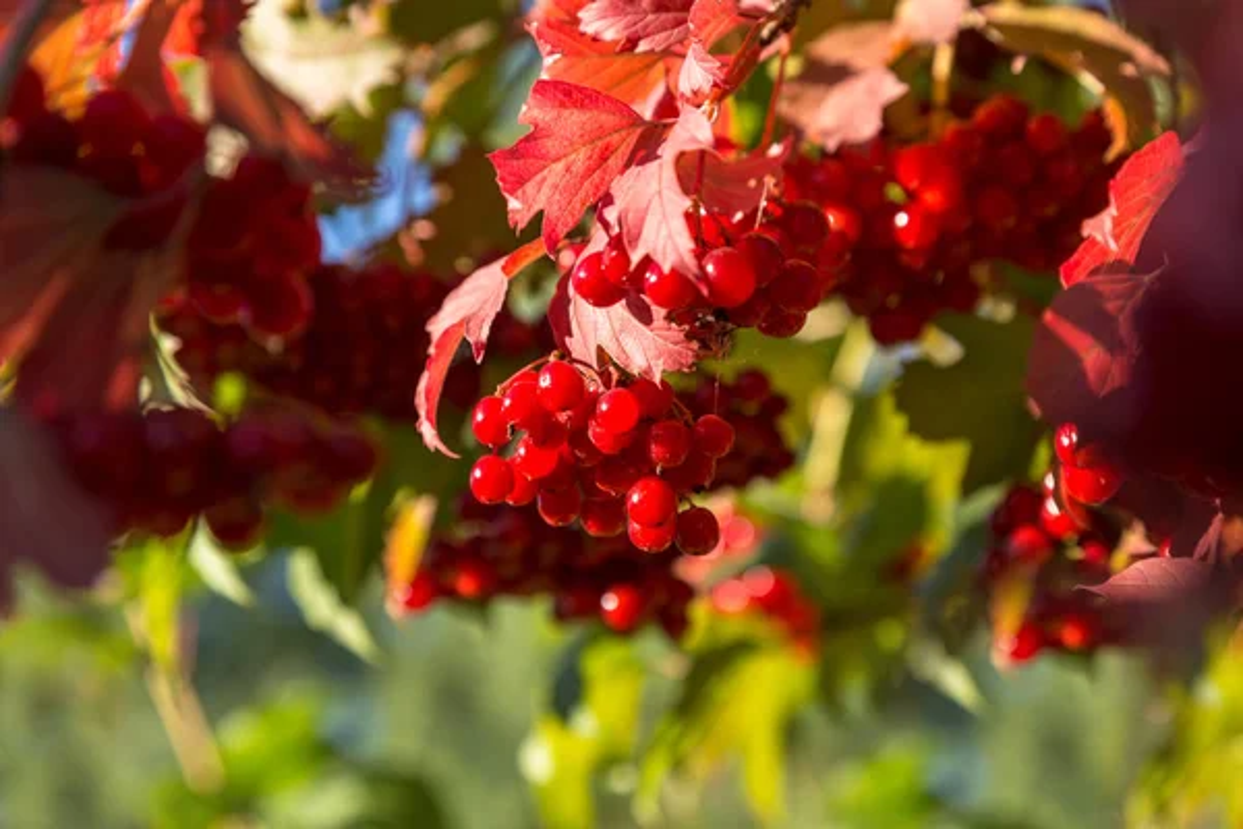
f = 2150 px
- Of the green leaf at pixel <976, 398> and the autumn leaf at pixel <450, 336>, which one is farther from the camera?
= green leaf
